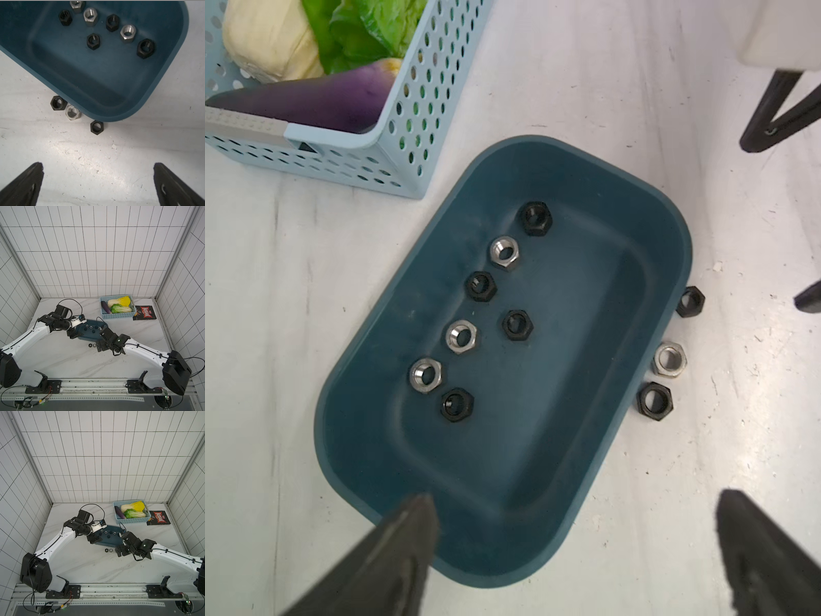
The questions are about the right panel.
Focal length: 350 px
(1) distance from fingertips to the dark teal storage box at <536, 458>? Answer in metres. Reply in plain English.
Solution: Measured from the fingertips, the dark teal storage box at <536, 458> is 0.160 metres away.
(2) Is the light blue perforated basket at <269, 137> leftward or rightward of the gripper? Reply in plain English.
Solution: To grasp the light blue perforated basket at <269, 137>, the jaws have to slide left.
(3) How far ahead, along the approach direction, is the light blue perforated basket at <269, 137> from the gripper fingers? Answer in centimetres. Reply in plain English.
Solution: Measured along the approach axis, the fingertips are short of the light blue perforated basket at <269, 137> by 18.9 centimetres.
